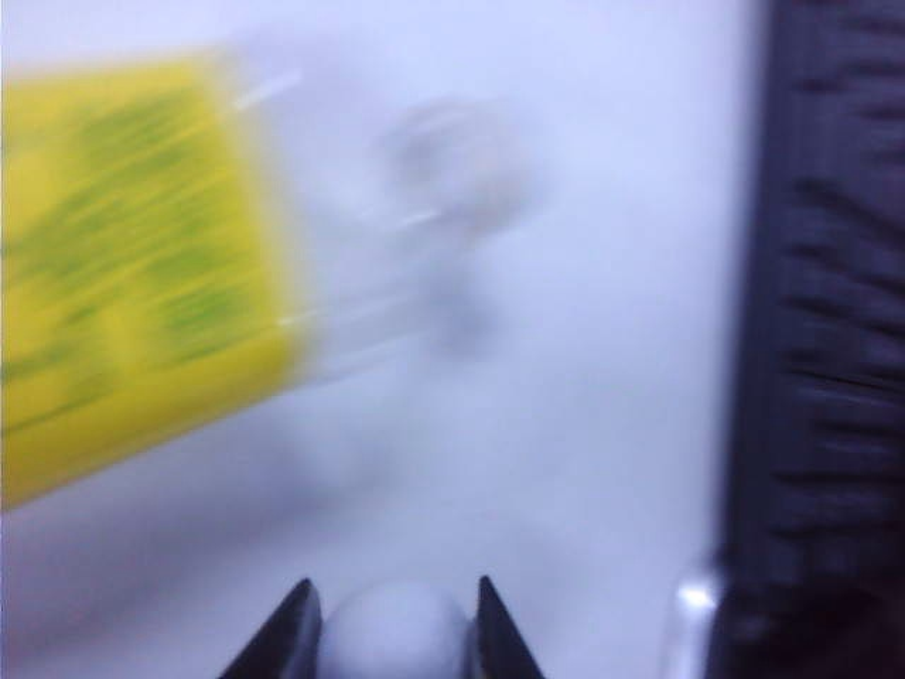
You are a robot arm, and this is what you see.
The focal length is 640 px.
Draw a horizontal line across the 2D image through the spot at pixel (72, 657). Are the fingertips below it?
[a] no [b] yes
[a]
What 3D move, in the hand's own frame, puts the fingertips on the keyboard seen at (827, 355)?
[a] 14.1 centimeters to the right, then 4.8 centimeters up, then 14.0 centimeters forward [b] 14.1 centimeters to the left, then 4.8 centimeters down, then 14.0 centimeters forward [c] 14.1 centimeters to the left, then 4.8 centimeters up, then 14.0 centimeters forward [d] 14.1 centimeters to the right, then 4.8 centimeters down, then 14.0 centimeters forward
[d]
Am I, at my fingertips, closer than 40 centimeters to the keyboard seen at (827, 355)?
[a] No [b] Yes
[b]
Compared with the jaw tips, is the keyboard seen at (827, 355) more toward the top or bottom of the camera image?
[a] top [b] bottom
[a]
